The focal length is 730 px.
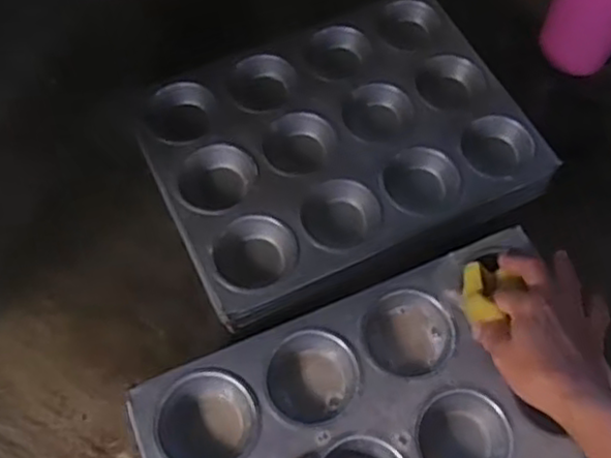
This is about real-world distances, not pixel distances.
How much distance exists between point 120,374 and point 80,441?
5.6cm

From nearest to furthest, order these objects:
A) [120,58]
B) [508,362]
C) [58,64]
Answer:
1. [508,362]
2. [58,64]
3. [120,58]

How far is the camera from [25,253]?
25.11 inches

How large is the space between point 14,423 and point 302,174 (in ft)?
0.970

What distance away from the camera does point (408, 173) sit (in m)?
0.630

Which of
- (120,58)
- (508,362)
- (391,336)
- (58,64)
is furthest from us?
(120,58)

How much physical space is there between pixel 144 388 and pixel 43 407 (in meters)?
0.104

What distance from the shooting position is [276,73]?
2.221 feet

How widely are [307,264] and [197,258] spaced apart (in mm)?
87

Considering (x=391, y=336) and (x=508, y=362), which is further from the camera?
(x=391, y=336)

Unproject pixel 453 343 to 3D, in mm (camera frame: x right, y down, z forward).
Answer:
(113, 87, 551)

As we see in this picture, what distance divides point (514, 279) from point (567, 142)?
258mm

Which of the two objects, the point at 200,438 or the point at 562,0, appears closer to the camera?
the point at 200,438

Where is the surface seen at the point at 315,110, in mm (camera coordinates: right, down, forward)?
(10, -108, 657)

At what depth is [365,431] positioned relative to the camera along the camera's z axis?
0.521 m

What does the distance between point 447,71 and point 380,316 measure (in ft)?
0.817

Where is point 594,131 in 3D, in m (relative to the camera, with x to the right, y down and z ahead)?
(0.308, -0.103, 0.752)

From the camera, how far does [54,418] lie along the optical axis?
574 millimetres

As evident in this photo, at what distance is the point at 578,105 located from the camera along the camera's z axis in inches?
29.94

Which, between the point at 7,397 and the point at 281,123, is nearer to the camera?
the point at 7,397

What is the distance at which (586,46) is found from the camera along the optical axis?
0.695 meters

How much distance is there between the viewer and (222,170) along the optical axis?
63.5cm

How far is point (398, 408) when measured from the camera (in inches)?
20.69
